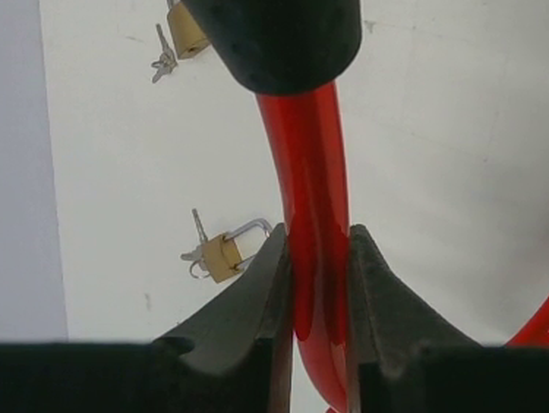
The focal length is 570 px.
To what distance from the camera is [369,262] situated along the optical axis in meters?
0.111

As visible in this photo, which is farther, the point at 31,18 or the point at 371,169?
the point at 31,18

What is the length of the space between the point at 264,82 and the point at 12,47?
1.897 ft

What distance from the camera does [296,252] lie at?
11.7 centimetres

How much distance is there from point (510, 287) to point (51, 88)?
51.0 centimetres

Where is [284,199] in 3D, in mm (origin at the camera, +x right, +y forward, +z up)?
(2, 109, 1)

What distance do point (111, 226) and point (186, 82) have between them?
212 mm

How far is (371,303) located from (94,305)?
23.83 inches

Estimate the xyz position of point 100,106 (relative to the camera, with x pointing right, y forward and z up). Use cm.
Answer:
(-15.5, 52.2, 9.0)

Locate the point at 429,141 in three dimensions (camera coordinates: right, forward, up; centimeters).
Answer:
(7.2, 25.8, 3.0)

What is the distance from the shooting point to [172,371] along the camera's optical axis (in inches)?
1.68

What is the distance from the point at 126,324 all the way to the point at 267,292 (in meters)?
0.527

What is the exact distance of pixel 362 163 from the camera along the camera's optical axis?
0.295 metres

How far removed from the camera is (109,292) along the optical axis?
60.9 cm

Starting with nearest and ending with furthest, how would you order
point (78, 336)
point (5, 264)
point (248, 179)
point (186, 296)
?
point (248, 179), point (186, 296), point (5, 264), point (78, 336)

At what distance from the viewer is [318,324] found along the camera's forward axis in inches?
4.99

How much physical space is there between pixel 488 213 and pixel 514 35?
7.7 cm

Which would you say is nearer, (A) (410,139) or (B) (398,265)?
(A) (410,139)

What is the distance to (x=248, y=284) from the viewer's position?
0.102m

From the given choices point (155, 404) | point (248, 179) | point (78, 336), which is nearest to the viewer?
point (155, 404)

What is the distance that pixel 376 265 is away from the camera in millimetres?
109

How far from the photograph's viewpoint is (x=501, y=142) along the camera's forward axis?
23.0cm

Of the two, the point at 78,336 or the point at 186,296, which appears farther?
the point at 78,336
